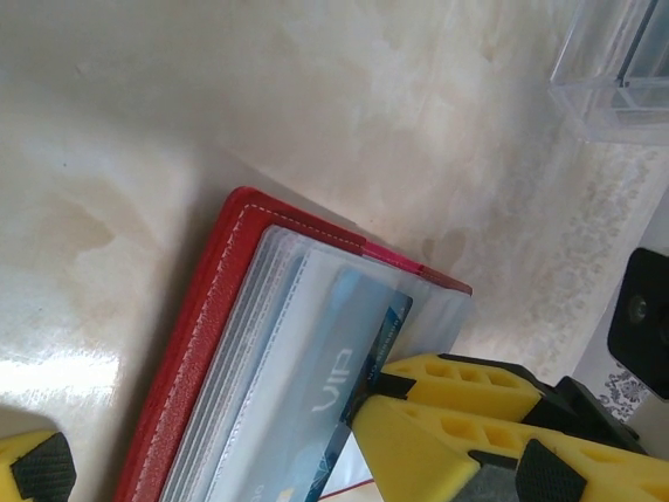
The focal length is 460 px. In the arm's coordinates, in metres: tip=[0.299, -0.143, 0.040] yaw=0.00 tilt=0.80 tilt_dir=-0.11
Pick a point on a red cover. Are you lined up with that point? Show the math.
Red cover: at (252, 211)
Spot straight below the gripper: (230, 403)
Offset right in the picture: about 0.014 m
Offset up in the picture: about 0.041 m
Picture right, in the arm's axes = (cos(yaw), sin(yaw)) = (cos(0.00), sin(0.00)) = (1.000, 0.000)
Picture up, in the arm's axes = (-sin(yaw), cos(yaw)) = (0.000, 1.000)
Move = offset right * picture right + offset up * picture up = 0.014 * (1.000, 0.000) + 0.041 * (0.000, 1.000) = (0.014, 0.041) m
Target = tip + move = (0.299, -0.143) + (0.014, 0.041) = (0.313, -0.102) m
Length of the move = sqrt(0.014^2 + 0.041^2) = 0.043 m
Lined up (within 0.02 m)? 0.043 >= 0.02, so no
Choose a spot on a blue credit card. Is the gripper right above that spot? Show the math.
Blue credit card: at (345, 351)
Spot straight below the gripper: (230, 403)
Offset right in the picture: about 0.043 m
Offset up in the picture: about -0.009 m (measured parallel to the ground, though from here the point appears above the landing spot)
Picture right, in the arm's axes = (cos(yaw), sin(yaw)) = (cos(0.00), sin(0.00)) = (1.000, 0.000)
Picture up, in the arm's axes = (-sin(yaw), cos(yaw)) = (0.000, 1.000)
Move = offset right * picture right + offset up * picture up = 0.043 * (1.000, 0.000) + (-0.009) * (0.000, 1.000) = (0.043, -0.009) m
Target = tip + move = (0.299, -0.143) + (0.043, -0.009) = (0.342, -0.152) m
Length of the move = sqrt(0.043^2 + (-0.009)^2) = 0.044 m
Lined up (within 0.02 m)? 0.044 >= 0.02, so no
